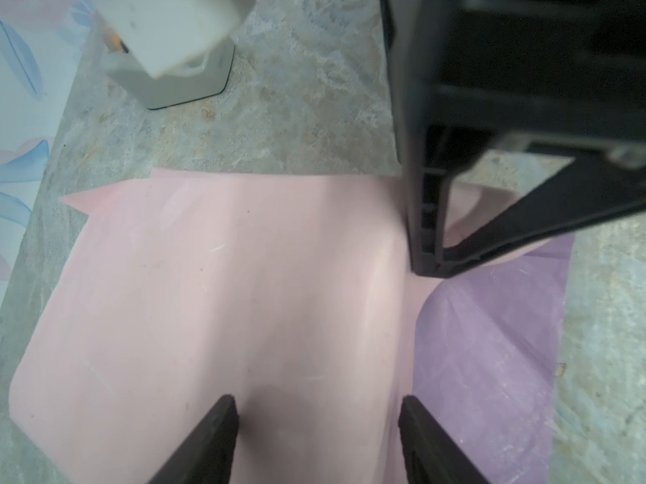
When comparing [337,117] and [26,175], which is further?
[26,175]

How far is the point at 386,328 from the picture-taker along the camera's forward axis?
97 mm

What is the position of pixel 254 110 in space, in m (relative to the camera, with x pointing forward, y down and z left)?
(0.235, -0.102, 0.057)

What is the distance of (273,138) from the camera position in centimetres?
21.5

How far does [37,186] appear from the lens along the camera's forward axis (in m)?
0.394

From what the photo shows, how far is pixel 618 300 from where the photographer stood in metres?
0.118

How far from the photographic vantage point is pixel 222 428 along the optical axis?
0.080 metres

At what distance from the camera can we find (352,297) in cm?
10.1

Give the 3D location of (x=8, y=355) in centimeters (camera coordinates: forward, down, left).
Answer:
(31.5, 12.1, 36.0)

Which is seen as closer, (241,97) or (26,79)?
(241,97)

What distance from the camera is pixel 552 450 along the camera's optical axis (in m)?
0.116

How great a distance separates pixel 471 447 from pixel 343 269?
101 millimetres

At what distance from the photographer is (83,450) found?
11.8cm

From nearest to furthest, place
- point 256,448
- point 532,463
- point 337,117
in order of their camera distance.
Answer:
point 256,448 → point 532,463 → point 337,117

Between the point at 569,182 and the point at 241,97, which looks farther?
the point at 241,97

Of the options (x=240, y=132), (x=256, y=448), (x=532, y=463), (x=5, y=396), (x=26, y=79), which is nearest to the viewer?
(x=256, y=448)

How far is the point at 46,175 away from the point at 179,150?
25.1cm

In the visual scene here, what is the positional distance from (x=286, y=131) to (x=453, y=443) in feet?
0.650

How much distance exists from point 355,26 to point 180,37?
185mm

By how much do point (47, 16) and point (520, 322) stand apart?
64.0 cm

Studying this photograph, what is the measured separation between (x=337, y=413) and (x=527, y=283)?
106 mm

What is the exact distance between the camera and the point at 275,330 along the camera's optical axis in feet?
0.355

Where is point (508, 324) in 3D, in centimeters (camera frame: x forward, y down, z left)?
(13.1, 3.6, -8.7)
